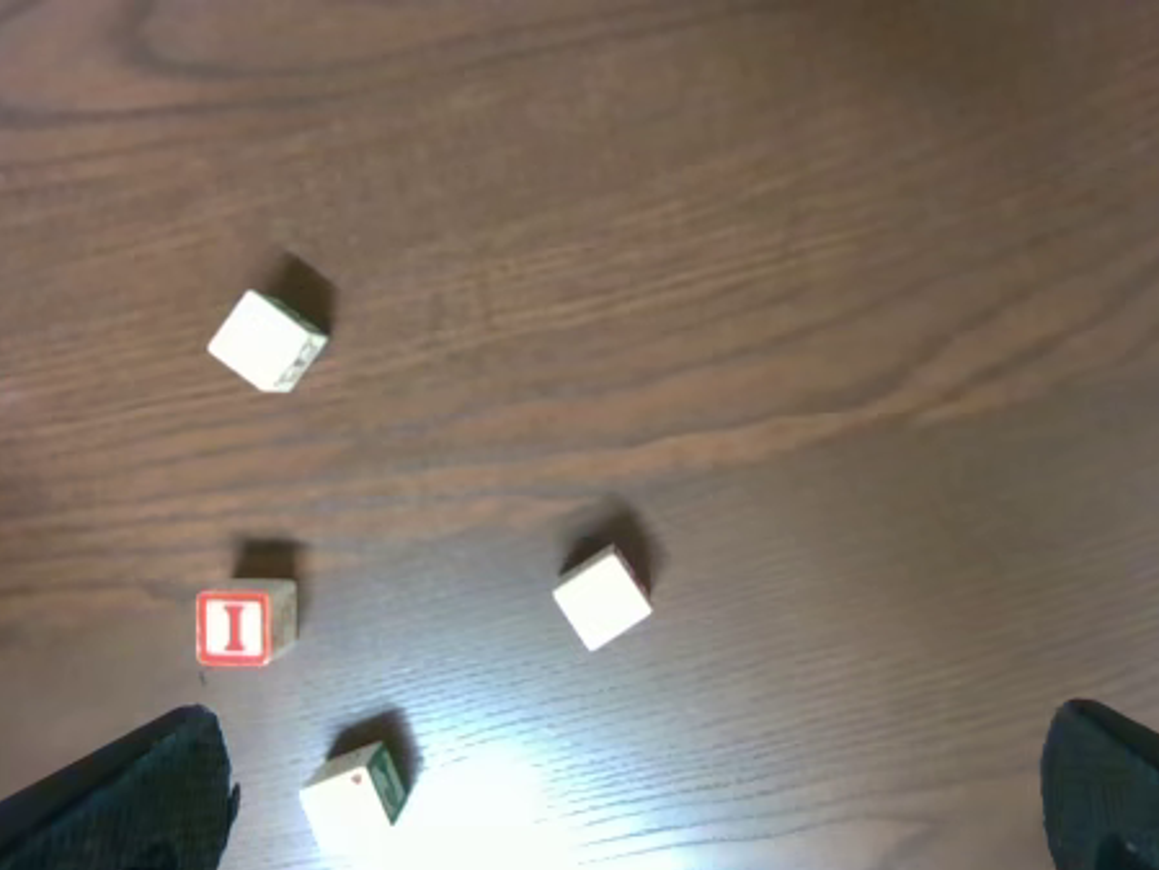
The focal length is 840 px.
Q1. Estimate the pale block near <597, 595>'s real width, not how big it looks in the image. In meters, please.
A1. Approx. 0.032 m

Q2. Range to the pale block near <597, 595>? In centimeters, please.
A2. Approx. 34.4 cm

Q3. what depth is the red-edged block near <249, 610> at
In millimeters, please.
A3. Approx. 342 mm

